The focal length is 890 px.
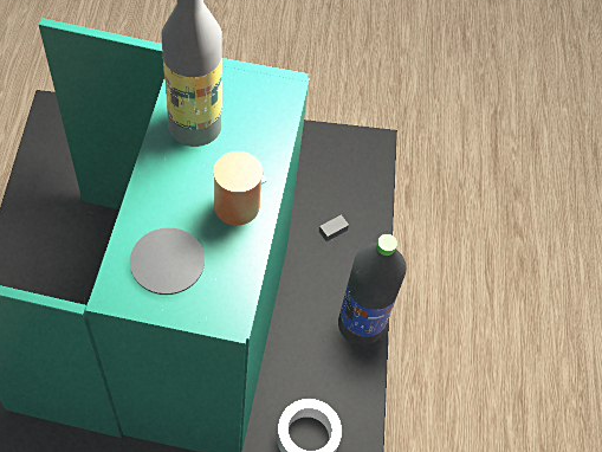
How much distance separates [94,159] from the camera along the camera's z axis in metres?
1.638

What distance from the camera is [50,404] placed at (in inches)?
57.63

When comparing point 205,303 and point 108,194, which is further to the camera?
point 108,194

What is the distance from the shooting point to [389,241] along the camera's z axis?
142.9cm

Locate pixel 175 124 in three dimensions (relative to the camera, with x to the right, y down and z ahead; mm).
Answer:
(-172, -139, 1224)

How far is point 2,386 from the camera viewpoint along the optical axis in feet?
4.714

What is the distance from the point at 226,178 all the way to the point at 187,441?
579mm

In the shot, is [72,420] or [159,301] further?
[72,420]

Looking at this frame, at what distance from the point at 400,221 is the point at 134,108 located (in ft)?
4.946

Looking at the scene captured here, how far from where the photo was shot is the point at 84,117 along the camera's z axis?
153.2 centimetres

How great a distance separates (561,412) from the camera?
2569 mm

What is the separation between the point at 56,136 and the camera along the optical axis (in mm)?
1860

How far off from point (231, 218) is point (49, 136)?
828mm

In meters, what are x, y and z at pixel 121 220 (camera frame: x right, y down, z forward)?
(-0.240, -0.007, 1.183)

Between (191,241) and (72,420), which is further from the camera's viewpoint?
(72,420)

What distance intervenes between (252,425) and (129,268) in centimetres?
54.0

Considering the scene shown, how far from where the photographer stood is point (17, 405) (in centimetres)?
151.2
